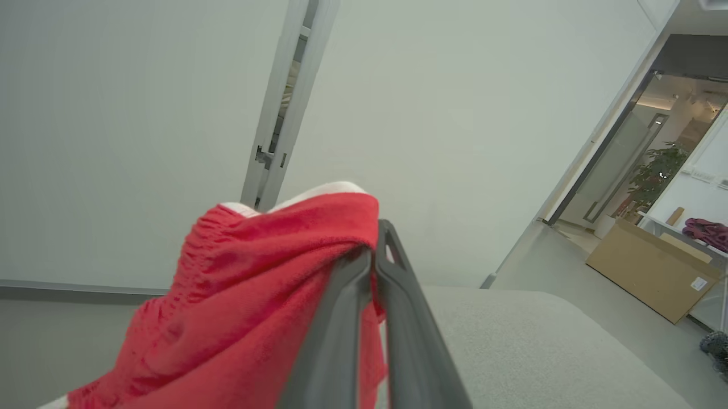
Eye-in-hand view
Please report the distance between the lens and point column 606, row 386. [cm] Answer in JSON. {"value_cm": 54.0}
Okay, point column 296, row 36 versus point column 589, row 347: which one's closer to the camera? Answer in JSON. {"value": "point column 296, row 36"}
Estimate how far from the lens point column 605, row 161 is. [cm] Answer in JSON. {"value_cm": 345.8}
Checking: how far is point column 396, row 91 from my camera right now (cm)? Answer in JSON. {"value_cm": 61.5}
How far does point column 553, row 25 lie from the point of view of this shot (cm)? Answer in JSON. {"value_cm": 64.1}
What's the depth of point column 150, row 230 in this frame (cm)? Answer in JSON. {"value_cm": 60.4}
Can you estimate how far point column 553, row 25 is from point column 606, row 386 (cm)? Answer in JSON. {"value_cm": 81.7}
